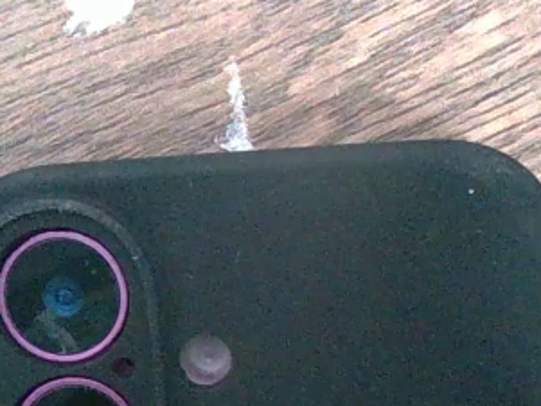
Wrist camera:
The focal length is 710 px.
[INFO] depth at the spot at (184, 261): 0.081 m
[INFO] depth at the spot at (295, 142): 0.093 m
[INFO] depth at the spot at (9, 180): 0.083 m
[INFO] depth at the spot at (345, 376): 0.080 m
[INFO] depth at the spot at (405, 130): 0.092 m
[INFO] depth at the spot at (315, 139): 0.093 m
